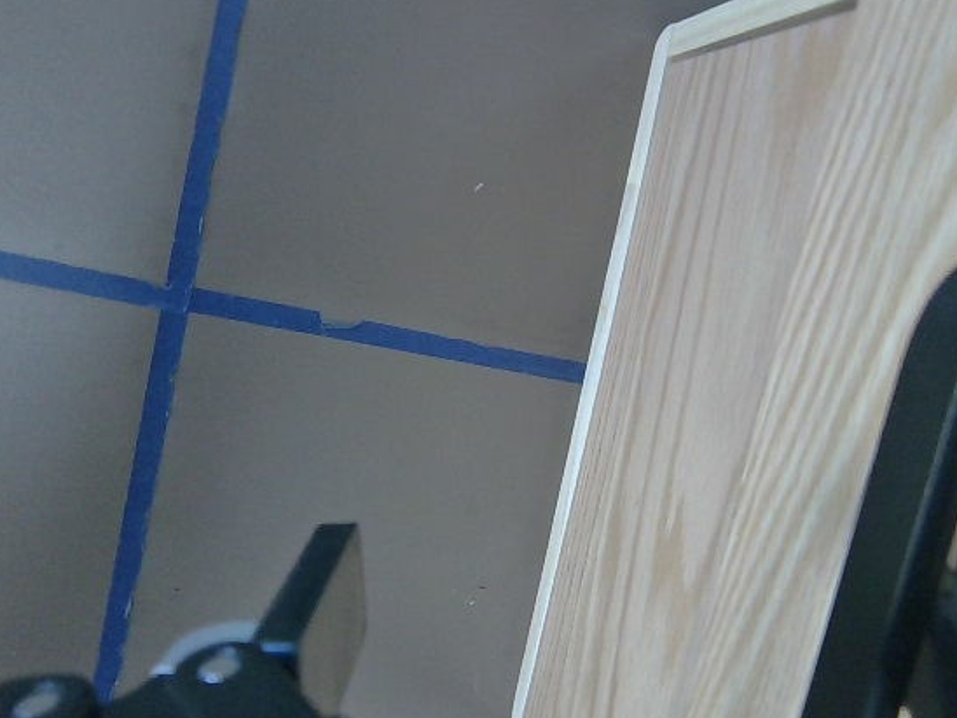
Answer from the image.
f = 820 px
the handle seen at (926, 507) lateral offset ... right 41 millimetres
